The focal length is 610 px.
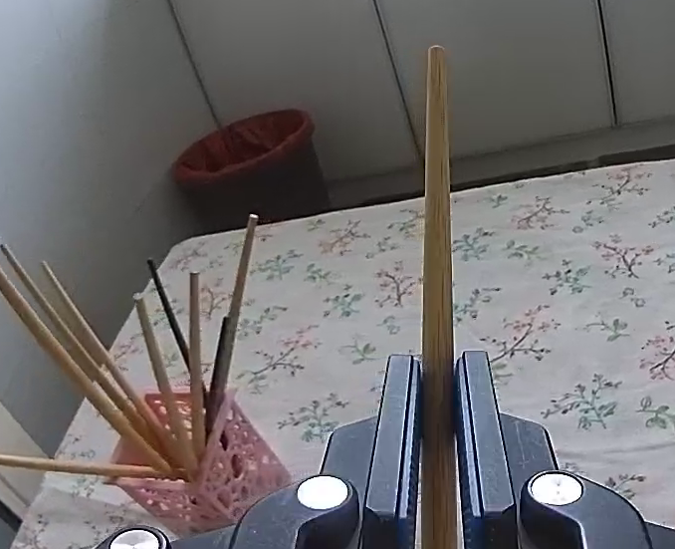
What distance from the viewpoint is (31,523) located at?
0.46 m

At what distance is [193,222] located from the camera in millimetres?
1126

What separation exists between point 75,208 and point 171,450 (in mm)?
570

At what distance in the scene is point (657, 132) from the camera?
3.538ft

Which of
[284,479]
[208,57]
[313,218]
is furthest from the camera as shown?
[208,57]

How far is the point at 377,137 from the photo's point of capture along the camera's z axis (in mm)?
1200

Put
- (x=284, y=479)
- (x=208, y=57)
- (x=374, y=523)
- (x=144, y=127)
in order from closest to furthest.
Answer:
(x=374, y=523), (x=284, y=479), (x=144, y=127), (x=208, y=57)

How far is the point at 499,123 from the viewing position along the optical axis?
44.65 inches

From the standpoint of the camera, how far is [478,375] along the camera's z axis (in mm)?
110

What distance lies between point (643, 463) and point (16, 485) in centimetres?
54.3

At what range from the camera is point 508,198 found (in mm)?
598

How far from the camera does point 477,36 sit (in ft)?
3.39

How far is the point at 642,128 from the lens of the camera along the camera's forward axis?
1.08m

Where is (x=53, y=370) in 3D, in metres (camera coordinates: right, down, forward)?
(-0.381, 0.131, 0.750)

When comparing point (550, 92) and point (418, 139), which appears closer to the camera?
point (550, 92)

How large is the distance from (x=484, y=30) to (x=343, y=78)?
0.28m

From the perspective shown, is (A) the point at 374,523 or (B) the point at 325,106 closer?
(A) the point at 374,523

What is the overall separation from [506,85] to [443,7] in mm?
192

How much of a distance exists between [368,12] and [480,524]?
1.10 m

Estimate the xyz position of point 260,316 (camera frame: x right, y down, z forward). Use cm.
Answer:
(-7.4, 4.0, 58.6)

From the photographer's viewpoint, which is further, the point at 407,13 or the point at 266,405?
the point at 407,13

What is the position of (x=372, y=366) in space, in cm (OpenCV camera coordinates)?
(2.7, 7.3, 48.6)

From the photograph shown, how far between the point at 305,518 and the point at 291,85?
3.829ft
